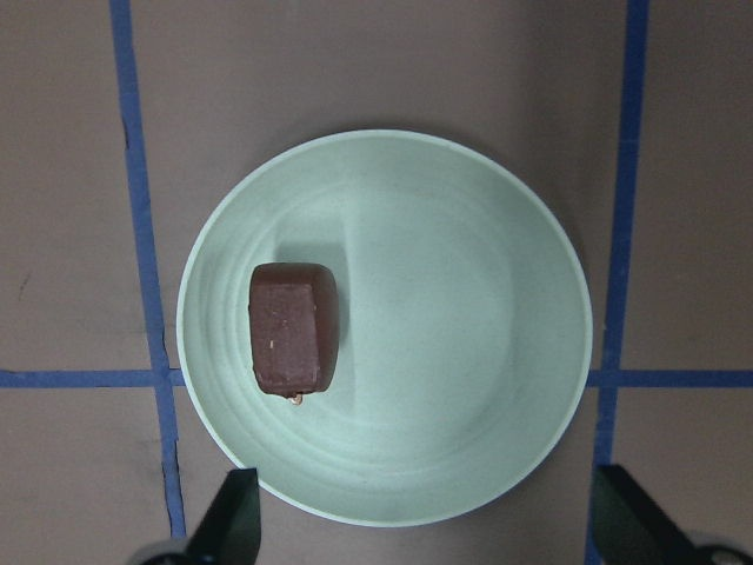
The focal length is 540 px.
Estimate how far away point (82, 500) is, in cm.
31.9
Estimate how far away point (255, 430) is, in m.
0.289
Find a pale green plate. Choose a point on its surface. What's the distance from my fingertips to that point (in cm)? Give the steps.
Where the fingertips would meet: pixel (421, 479), depth ≈ 16.0 cm
Pale green plate: pixel (459, 381), depth ≈ 28.8 cm
Ahead = object depth - fingertip depth = 28.8 - 16.0 = 12.8 cm
Right of the fingertips ≈ 2.9 cm
Down from the fingertips ≈ -0.5 cm
Total distance = sqrt(ahead^2 + right^2 + down^2) = sqrt(12.8^2 + 2.9^2 + (-0.5)^2) = 13.1 cm
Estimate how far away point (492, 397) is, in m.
0.288
